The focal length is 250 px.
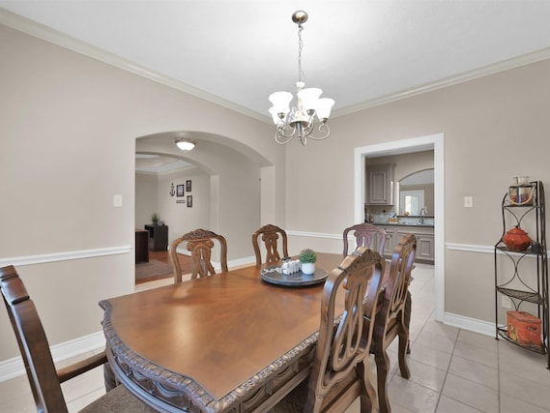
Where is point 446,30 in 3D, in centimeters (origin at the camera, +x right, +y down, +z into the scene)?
(138, -142, 201)

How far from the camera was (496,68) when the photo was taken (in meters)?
2.49

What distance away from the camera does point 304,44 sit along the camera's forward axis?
217 centimetres

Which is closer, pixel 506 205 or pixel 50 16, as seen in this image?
pixel 50 16

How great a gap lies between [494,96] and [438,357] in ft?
8.45

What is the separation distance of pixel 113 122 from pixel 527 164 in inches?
156

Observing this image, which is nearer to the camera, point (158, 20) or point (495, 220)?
point (158, 20)

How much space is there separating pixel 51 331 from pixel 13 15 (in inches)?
98.0

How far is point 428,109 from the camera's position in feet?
9.55

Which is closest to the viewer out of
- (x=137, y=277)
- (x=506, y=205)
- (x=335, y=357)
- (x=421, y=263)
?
(x=335, y=357)

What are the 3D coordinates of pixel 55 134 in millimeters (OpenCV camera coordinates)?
(-1839, -600, 2107)

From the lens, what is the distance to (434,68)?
101 inches

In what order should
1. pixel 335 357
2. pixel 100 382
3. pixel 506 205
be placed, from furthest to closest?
pixel 506 205 > pixel 100 382 > pixel 335 357

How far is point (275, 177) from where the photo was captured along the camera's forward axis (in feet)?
13.5

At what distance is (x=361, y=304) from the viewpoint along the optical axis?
1082 mm

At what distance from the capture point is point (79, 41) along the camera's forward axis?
85.8 inches

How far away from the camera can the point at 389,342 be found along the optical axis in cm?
164

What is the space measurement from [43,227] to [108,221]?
464 mm

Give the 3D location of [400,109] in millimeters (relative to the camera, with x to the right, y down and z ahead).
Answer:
(1570, -1207, 3114)

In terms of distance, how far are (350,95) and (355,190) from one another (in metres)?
1.23

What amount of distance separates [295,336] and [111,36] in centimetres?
268

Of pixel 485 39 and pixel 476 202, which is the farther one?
pixel 476 202

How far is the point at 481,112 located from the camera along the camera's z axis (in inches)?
102
